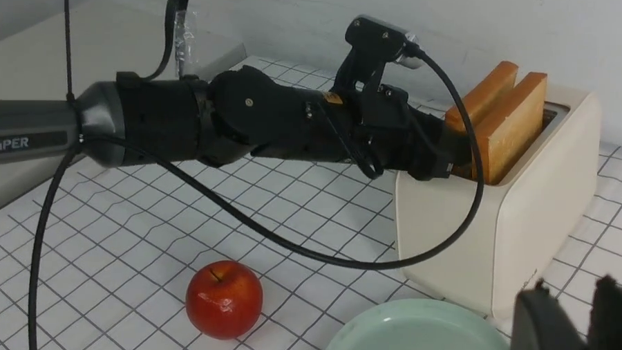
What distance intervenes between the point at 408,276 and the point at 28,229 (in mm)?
587

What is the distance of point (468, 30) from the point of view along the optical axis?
881mm

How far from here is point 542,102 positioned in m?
0.593

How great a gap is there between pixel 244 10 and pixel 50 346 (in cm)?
69.9

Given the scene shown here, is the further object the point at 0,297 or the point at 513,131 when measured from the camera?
the point at 0,297

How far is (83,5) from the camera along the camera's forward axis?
1.517 meters

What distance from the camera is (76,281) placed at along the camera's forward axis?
824mm

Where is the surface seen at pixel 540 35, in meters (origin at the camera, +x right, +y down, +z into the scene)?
(0.297, -0.181, 0.813)

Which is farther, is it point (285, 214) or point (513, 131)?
point (285, 214)

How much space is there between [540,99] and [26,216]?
0.768 meters

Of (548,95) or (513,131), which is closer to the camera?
(513,131)

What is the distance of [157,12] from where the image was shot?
1414mm

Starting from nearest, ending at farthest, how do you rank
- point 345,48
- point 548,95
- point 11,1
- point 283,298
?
point 548,95, point 283,298, point 345,48, point 11,1

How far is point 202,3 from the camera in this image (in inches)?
50.20

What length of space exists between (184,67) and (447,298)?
0.364 meters

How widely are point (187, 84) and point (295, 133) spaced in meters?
0.089

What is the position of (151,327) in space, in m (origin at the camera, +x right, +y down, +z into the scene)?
(-0.184, 0.177, 0.730)

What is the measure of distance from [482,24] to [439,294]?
39.8 cm

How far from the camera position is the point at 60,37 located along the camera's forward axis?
1356 mm

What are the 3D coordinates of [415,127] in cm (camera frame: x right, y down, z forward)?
(8.8, -4.0, 52.8)

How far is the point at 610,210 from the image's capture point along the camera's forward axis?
72.8 centimetres

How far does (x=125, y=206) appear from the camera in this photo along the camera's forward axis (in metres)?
0.940

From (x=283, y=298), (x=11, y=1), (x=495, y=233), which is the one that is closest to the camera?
(x=495, y=233)
